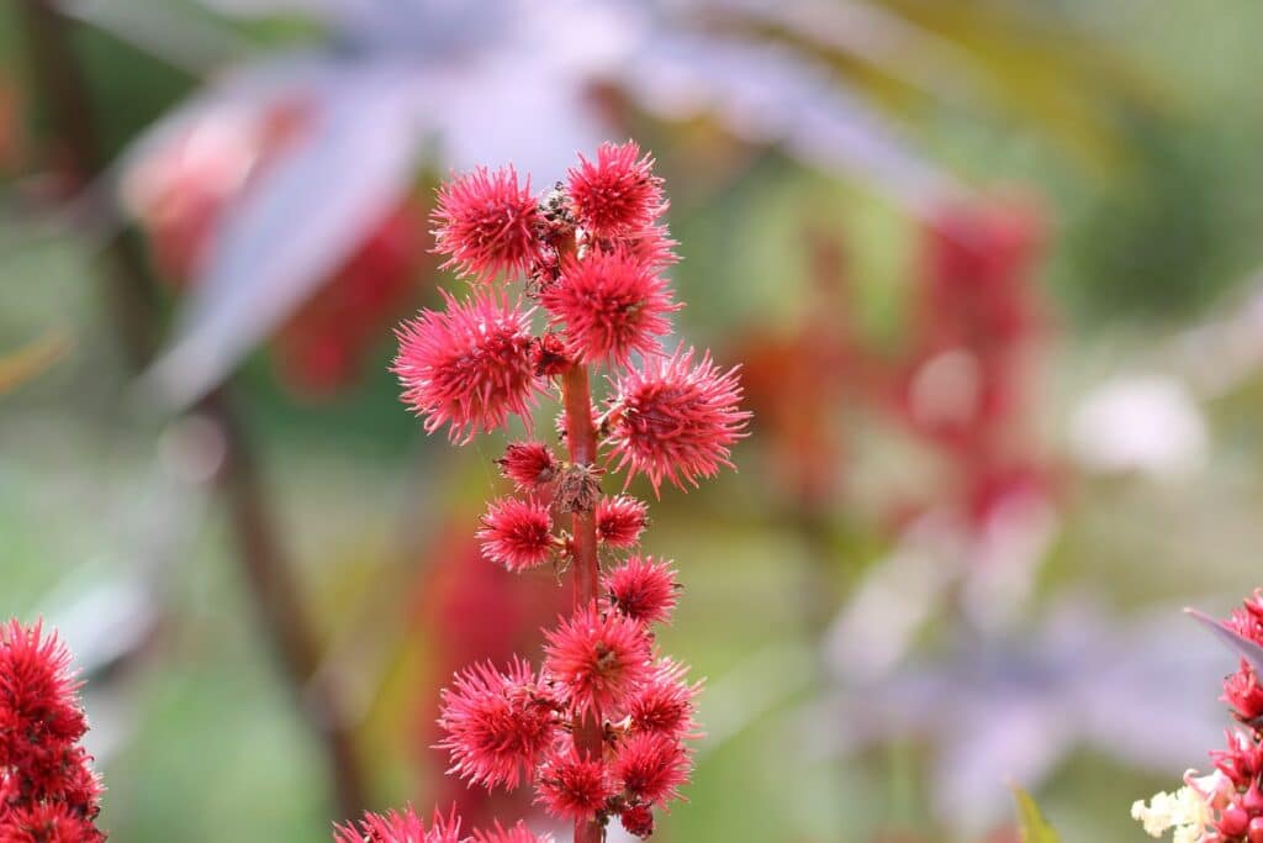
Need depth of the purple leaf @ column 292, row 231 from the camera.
0.672 meters.

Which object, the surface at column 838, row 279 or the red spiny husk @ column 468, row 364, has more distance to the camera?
The surface at column 838, row 279.

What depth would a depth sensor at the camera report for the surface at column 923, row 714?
0.894 meters.

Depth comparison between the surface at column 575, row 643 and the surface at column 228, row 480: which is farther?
The surface at column 228, row 480.

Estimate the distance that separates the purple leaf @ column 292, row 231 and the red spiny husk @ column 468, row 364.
0.277 meters.

